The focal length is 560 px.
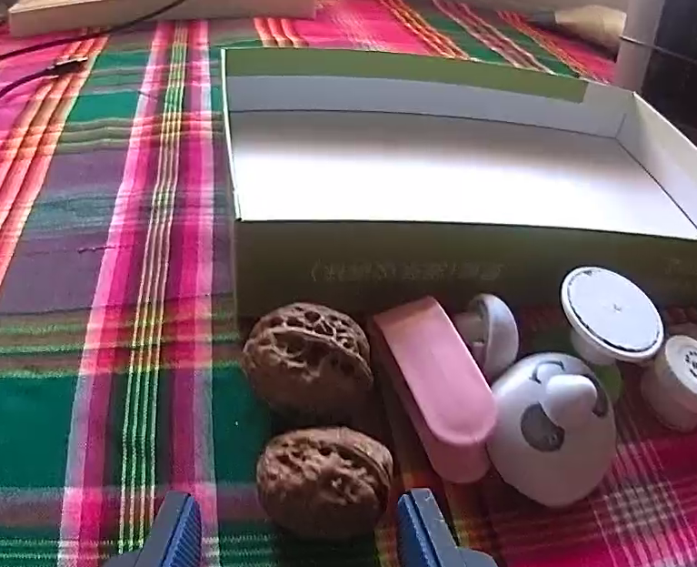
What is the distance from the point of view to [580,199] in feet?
0.83

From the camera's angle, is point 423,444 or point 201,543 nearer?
point 201,543

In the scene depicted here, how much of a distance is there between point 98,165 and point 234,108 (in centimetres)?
7.5

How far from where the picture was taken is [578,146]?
299 mm

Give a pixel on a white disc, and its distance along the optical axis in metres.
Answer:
[612,304], 0.150 metres

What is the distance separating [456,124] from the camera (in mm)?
289

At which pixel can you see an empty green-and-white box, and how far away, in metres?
(440, 170), 0.249 metres

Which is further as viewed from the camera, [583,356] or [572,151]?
[572,151]

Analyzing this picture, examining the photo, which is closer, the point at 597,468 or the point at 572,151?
the point at 597,468

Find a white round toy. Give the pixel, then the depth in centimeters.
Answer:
(549,428), 13.1 centimeters

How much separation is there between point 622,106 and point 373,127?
0.535 ft

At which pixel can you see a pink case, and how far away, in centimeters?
(436,381), 13.2 centimeters

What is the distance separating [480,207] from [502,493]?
0.427 feet

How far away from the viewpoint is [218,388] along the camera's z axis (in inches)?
5.86

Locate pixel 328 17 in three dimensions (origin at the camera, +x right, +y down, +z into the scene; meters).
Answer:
(-0.012, -0.228, 0.441)

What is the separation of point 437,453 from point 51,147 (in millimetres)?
221

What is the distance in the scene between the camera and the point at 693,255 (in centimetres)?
18.3

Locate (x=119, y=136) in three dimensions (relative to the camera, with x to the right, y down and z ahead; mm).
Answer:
(-107, -73, 246)

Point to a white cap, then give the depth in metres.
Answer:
(683, 375), 0.153 metres

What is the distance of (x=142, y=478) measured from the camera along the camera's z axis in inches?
4.94

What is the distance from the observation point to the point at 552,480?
12.8cm

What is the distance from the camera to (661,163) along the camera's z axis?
284 mm
